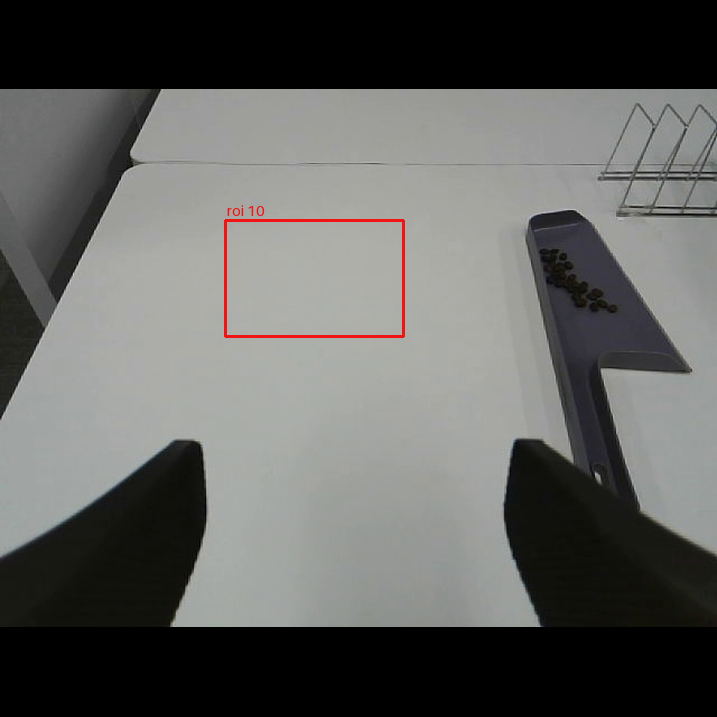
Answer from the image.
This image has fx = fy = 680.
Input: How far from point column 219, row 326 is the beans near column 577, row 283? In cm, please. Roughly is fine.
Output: I get 26 centimeters.
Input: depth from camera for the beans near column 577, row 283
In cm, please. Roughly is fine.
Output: Depth: 49 centimeters.
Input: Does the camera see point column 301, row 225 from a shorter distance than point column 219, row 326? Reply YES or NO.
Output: NO
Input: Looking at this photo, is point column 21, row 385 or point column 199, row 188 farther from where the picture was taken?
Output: Point column 199, row 188 is the more distant one.
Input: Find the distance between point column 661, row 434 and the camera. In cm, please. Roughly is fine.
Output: Around 41 centimeters.
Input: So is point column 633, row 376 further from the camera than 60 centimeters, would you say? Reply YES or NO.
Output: NO
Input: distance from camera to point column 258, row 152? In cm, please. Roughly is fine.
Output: Roughly 63 centimeters from the viewpoint.
